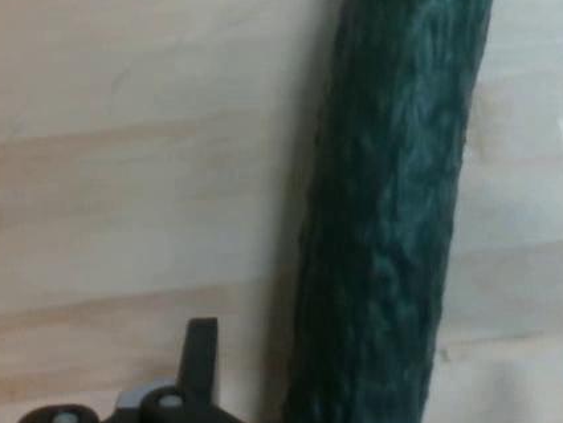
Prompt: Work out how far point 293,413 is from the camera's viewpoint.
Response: About 19.1 cm.

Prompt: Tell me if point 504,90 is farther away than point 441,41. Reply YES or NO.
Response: YES.

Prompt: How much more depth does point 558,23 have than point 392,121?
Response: About 4.9 cm.

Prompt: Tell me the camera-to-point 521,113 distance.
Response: About 23.3 cm.

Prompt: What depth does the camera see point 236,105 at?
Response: About 23.1 cm.

